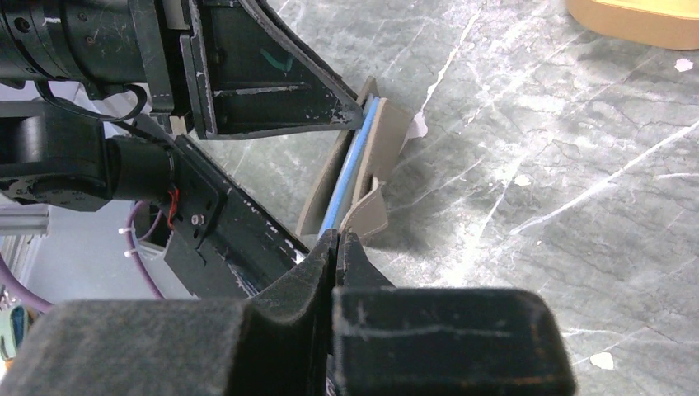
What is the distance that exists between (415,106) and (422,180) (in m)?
0.05

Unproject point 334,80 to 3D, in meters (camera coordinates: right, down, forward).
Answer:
(-0.012, -0.063, 0.194)

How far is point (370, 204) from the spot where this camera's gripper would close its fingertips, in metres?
0.04

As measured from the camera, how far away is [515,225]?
0.718ft

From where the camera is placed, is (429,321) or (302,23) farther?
(302,23)

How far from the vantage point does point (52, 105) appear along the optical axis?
284 millimetres

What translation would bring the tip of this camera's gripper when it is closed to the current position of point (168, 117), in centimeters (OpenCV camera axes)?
(-8.3, -5.6, 2.0)

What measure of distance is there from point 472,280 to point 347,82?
7.00 inches

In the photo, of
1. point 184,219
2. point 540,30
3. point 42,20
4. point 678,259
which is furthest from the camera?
point 184,219

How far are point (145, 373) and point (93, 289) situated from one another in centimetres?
58.5

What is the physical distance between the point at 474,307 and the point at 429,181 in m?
0.22

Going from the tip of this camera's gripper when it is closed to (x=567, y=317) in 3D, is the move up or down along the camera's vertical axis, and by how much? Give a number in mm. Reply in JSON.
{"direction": "down", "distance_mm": 50}

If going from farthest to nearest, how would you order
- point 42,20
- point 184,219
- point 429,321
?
point 184,219
point 42,20
point 429,321

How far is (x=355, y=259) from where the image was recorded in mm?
109

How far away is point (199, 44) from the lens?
0.16 meters

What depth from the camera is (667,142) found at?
18.3cm

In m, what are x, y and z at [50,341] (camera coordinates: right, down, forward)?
(-0.027, 0.013, 0.032)

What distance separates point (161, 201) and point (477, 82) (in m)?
0.34

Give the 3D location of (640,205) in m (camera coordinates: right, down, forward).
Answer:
(0.151, 0.005, 0.187)

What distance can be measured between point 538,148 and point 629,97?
51 millimetres

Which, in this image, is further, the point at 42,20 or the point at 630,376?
the point at 630,376

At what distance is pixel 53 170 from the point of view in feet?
0.91

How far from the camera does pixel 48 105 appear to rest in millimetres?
288

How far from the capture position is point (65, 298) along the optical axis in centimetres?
53.3

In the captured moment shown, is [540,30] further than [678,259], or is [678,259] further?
[540,30]

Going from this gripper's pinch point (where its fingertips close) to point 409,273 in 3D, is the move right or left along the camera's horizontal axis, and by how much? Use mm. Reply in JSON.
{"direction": "right", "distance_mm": 43}

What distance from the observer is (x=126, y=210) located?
456 millimetres
